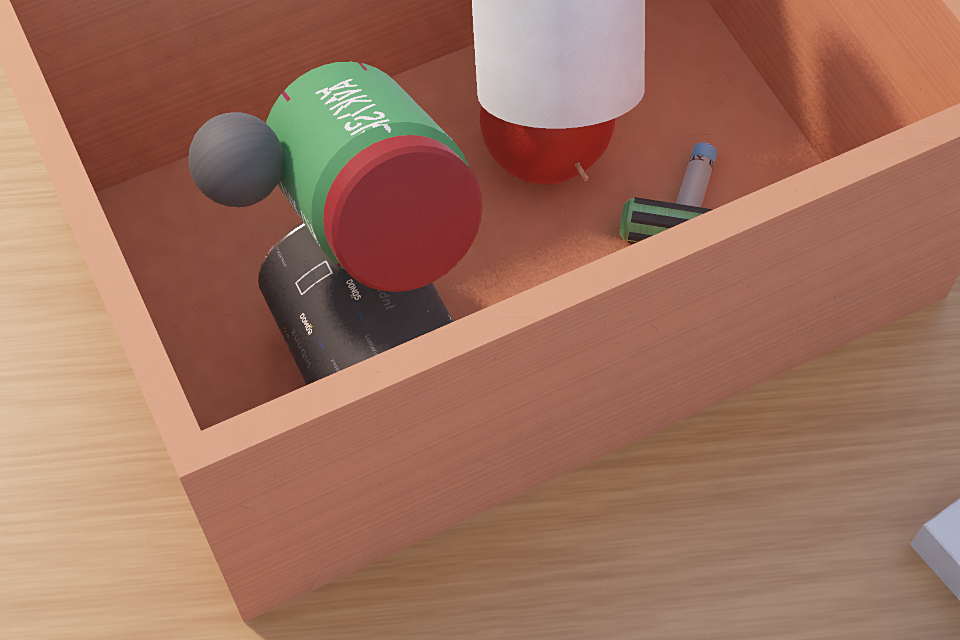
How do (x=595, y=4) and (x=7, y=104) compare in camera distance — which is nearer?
(x=595, y=4)

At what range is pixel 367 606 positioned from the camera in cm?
70.8

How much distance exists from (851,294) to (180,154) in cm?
35.1

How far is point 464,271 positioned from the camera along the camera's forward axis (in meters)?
0.79

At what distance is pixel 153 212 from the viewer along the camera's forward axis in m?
0.81

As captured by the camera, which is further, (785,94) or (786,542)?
(785,94)

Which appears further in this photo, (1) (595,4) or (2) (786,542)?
(2) (786,542)

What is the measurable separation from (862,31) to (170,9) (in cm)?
32.2

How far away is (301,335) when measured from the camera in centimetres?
70.7

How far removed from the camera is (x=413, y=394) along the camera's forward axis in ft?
1.93

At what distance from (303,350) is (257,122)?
0.11 meters

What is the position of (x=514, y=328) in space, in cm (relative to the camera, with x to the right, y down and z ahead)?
(1.3, 0.3, 58.3)

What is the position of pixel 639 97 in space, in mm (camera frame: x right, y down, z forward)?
(74, -103, 722)

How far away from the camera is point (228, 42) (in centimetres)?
76.2

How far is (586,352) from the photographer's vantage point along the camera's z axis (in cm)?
63.1

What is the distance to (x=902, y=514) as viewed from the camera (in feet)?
2.39

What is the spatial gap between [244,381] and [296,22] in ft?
0.59

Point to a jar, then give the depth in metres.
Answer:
(374,177), 0.614 metres
